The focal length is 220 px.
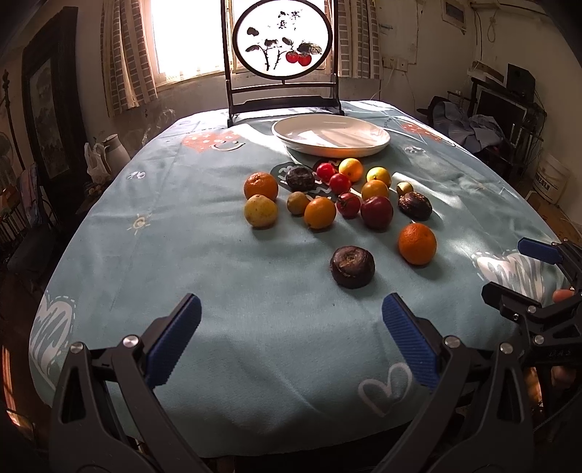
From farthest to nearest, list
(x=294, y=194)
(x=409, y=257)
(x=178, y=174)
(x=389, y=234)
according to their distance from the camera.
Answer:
(x=178, y=174)
(x=294, y=194)
(x=389, y=234)
(x=409, y=257)

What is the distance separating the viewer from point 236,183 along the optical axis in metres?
0.34

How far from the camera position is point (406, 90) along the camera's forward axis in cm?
113.2

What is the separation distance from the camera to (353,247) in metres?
0.21

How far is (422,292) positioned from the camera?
17.8 centimetres

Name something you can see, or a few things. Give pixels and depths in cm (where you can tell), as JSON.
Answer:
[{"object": "white oval plate", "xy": [374, 142]}, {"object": "dark brown fruit", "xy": [351, 266], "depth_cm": 19.1}, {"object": "tablecloth", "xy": [182, 255], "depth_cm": 23.1}, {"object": "round painted screen", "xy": [282, 38], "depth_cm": 48.8}, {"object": "orange", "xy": [417, 243], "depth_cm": 19.6}]

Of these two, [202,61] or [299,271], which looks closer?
[299,271]

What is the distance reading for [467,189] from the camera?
30.6cm

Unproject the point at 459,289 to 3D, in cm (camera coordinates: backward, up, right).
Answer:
(-16.8, -5.8, 16.6)

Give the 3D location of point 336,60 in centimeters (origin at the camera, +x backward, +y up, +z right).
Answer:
(-55.1, 54.1, 14.6)

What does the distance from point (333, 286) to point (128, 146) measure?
5.122 ft

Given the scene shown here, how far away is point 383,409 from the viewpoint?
0.354 feet

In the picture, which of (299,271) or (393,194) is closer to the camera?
(299,271)

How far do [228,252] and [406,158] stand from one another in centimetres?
38.5

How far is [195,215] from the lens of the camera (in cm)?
28.4

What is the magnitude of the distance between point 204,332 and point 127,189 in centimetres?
35.0

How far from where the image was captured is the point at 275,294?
192 mm

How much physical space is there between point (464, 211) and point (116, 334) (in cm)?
46.6
